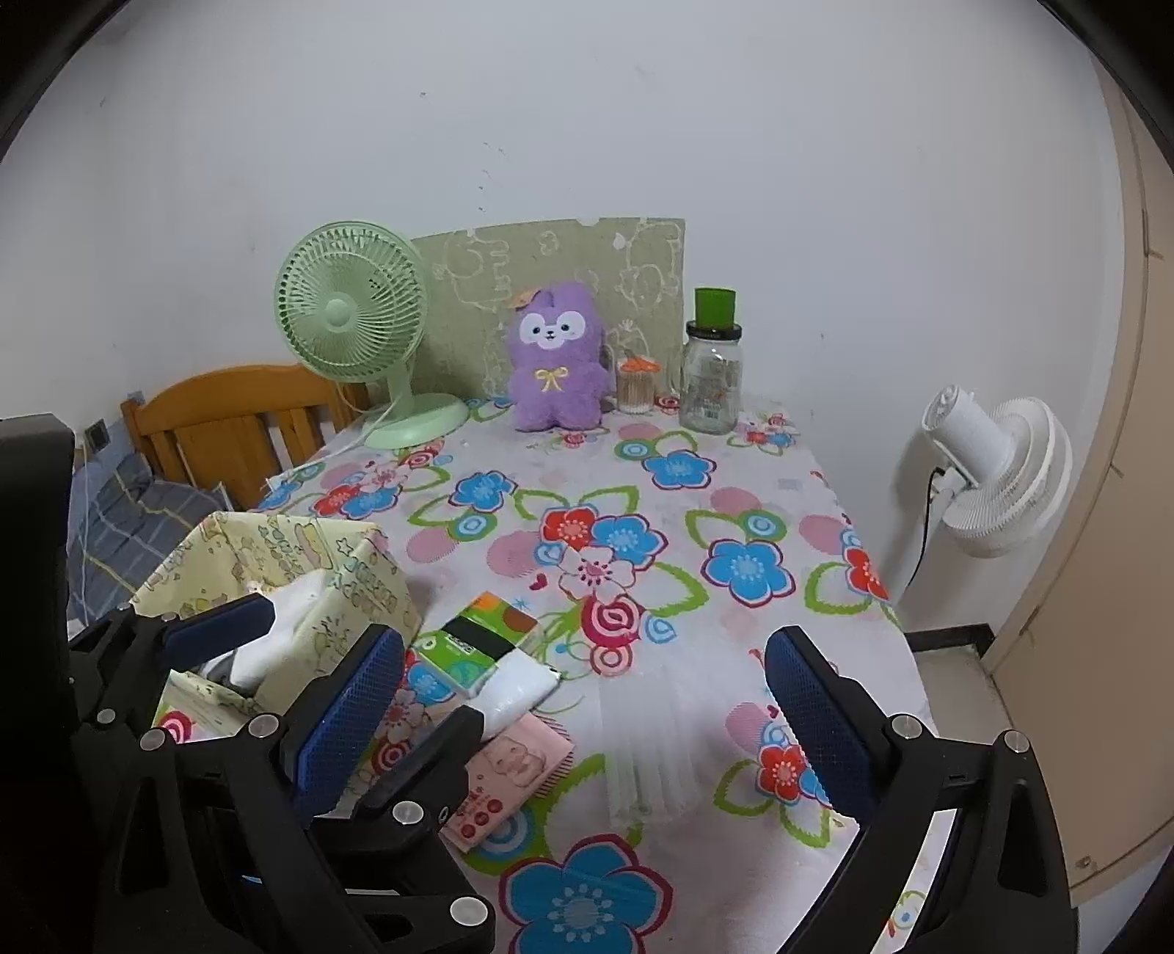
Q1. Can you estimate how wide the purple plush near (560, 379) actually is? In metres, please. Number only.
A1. 0.120

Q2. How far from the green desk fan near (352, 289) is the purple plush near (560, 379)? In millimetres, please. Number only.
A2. 290

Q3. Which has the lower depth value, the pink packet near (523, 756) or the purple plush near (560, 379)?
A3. pink packet

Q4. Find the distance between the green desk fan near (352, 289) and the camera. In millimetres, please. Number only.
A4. 438

